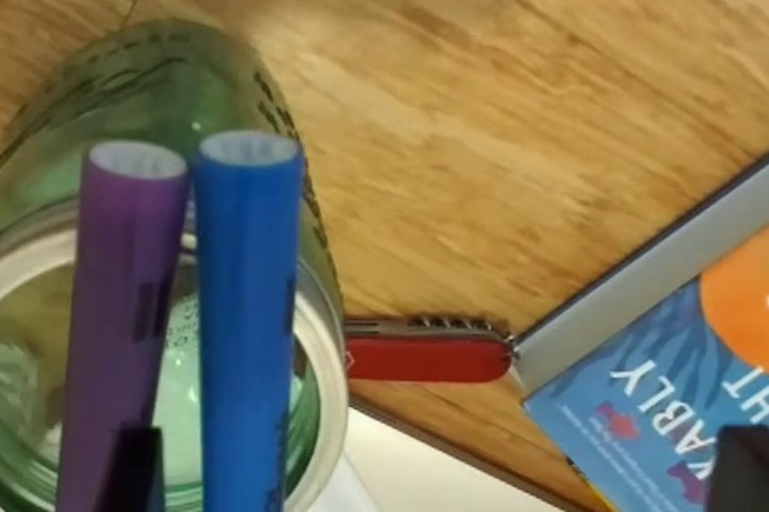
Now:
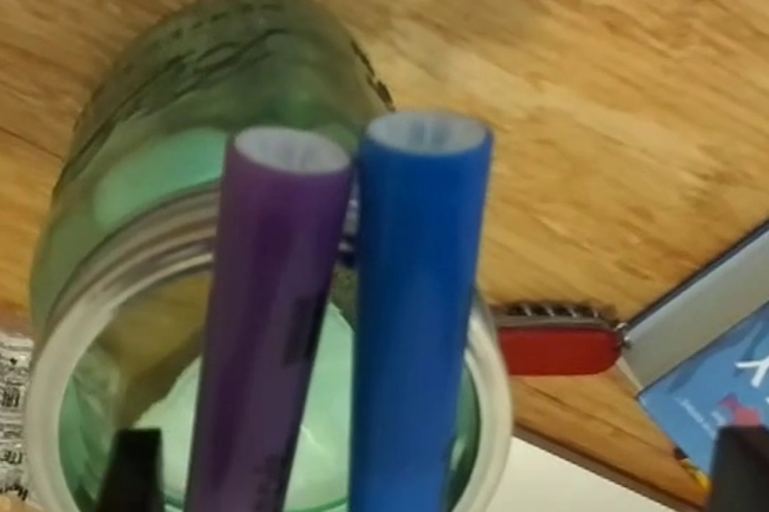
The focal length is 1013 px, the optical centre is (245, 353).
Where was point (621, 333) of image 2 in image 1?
[512, 344]
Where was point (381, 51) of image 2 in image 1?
[290, 81]
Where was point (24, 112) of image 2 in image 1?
out of view
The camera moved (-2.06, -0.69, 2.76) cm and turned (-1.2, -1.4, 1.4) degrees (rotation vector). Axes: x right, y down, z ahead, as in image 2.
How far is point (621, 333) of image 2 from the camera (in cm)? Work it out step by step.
Same point in image 1: (512, 344)
Lens distortion: small
Without the rotation = (512, 344) rotated by (1.2, 1.4, -1.4) degrees = (538, 316)
Disparity in x = 538 - 621 = -83 px
Pixels from centre = 538 - 245 = 293 px
Depth = (focal length · move right - pixels from centre · move ahead) / disparity = (1013 · (-2.06) - 293 · 2.76) / (-83) = (-2086.78 - 808.68) / (-83) = -2895.46 / (-83) = 34.9 cm
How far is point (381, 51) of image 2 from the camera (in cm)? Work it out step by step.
Same point in image 1: (290, 81)
Lens distortion: small
Without the rotation = (290, 81) rotated by (1.2, 1.4, -1.4) degrees = (308, 56)
Disparity in x = 308 - 381 = -73 px
Pixels from centre = 308 - 245 = 63 px
Depth = (focal length · move right - pixels from centre · move ahead) / disparity = (1013 · (-2.06) - 63 · 2.76) / (-73) = (-2086.78 - 173.88) / (-73) = -2260.66 / (-73) = 31.0 cm
